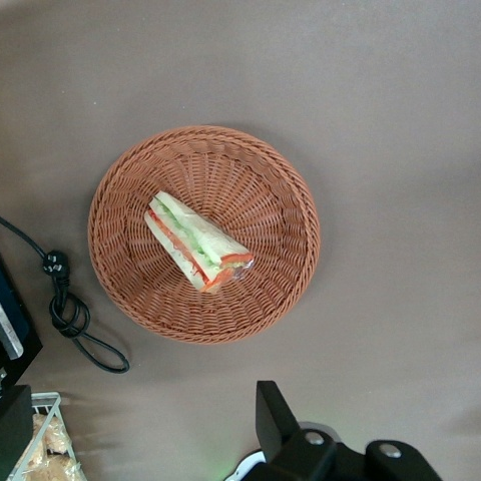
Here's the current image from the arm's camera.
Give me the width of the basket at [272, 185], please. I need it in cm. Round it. 29 cm.
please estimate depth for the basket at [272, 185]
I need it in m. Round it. 0.50 m.
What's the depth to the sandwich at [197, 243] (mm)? 446 mm.
